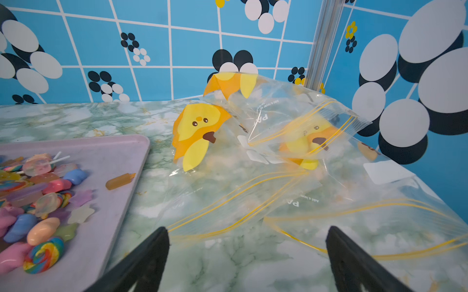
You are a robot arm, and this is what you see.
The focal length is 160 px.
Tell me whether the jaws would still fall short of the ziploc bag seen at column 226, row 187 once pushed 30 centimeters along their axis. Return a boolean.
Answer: False
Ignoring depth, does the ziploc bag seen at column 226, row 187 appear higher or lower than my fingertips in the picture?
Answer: Higher.
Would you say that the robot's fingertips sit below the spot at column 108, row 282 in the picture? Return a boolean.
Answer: False.
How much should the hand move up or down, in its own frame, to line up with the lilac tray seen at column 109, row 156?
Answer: Down by 4.3 centimeters.
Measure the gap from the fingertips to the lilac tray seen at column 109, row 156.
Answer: 26.2 centimeters.
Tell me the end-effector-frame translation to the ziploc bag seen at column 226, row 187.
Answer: Left by 2.4 centimeters, down by 6.5 centimeters and forward by 11.6 centimeters.
